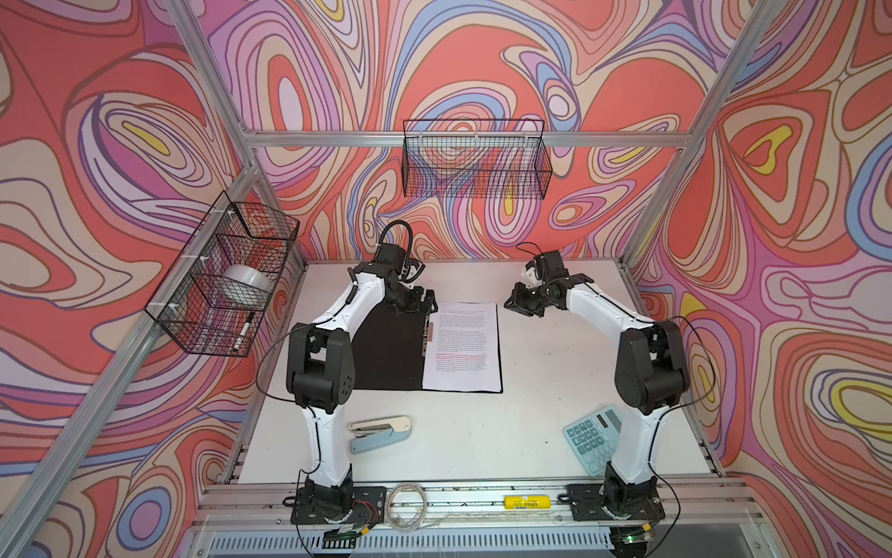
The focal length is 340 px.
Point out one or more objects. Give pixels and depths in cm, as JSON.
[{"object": "white tape roll", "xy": [247, 274], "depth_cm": 75.4}, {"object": "aluminium base rail", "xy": [700, 502], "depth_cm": 76.4}, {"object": "blue white stapler", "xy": [377, 432], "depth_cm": 82.3}, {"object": "coiled clear cable", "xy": [418, 523], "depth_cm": 71.5}]
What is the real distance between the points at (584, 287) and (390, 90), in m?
0.68
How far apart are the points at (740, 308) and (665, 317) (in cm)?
28.2
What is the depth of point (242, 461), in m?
0.82
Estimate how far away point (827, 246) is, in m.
0.60
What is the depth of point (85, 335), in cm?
53.0
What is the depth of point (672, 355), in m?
0.54
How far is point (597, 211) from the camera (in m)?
1.14
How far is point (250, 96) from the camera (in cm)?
84.9
